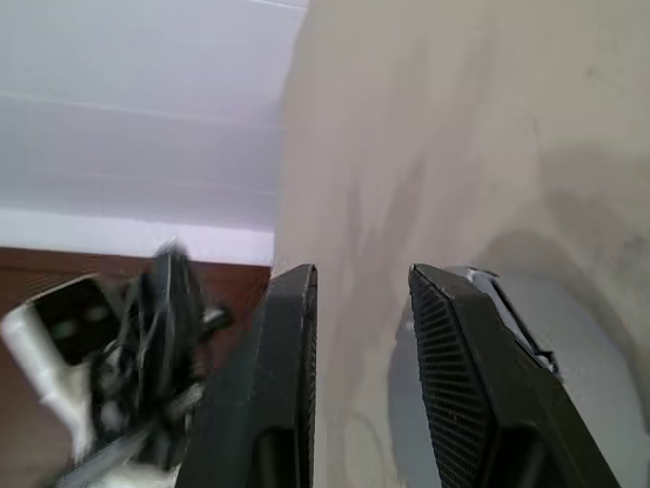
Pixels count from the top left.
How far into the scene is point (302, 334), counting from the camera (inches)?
Point (302, 334) sits about 2.7 inches away.

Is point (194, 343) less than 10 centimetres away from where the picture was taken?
No

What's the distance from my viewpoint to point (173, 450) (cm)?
It's roughly 19.3 centimetres from the lens.

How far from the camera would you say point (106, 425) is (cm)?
It's 19.3 centimetres away.

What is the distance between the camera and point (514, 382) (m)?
About 0.064 metres from the camera.

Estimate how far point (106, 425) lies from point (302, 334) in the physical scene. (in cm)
It comes to 16.4 centimetres.

